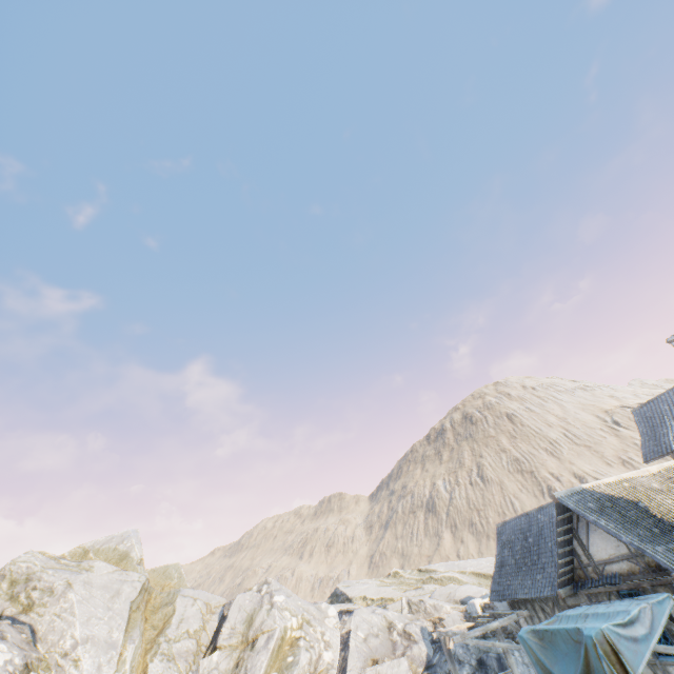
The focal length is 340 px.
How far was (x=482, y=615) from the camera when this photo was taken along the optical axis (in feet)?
53.6

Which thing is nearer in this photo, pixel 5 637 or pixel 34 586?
pixel 5 637

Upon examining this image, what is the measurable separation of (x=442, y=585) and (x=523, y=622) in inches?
736

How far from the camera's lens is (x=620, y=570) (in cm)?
1165

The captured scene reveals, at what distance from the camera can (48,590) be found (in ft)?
56.7

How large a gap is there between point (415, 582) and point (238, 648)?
19.3m

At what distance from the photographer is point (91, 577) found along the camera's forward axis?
18531mm

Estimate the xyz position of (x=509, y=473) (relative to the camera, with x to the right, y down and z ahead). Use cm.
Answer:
(3695, 2926, 7231)

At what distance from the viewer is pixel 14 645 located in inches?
579

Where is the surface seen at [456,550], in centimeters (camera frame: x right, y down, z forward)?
(2225, 3969, 6272)

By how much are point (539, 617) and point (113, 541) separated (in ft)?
80.9

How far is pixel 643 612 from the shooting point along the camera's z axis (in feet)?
30.9

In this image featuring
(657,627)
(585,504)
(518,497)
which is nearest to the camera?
(657,627)

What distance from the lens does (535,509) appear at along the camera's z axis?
676 inches

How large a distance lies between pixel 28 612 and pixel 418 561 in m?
65.6

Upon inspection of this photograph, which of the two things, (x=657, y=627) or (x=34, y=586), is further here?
(x=34, y=586)

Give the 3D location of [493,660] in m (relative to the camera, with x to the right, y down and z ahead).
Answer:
(7.87, 16.31, 16.97)

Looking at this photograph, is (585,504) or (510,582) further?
(510,582)

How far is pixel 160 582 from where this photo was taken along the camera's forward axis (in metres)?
25.4

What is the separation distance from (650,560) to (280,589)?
19.4 metres

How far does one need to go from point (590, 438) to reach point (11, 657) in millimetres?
88107

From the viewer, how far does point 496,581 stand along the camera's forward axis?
1722cm

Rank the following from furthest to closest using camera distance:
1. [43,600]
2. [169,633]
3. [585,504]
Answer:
1. [169,633]
2. [43,600]
3. [585,504]
